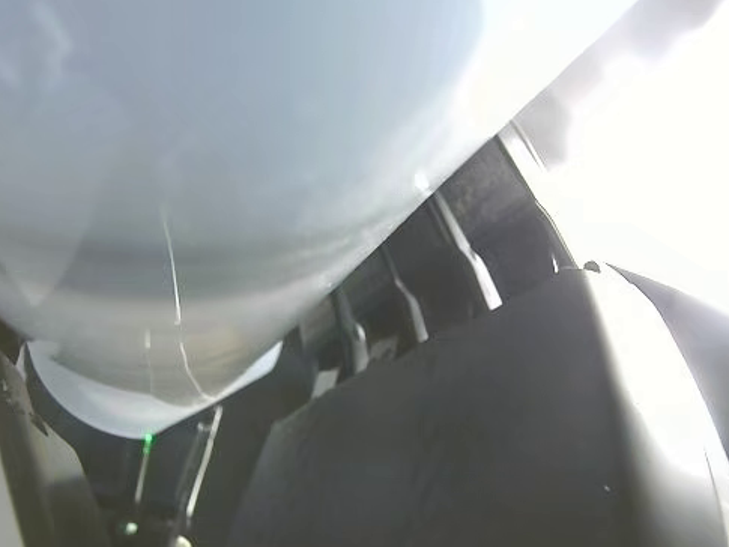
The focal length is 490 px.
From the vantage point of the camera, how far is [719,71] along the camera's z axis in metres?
0.36

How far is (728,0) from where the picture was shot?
319 mm

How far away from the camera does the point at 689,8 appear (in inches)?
12.94

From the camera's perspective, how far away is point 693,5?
1.070 feet
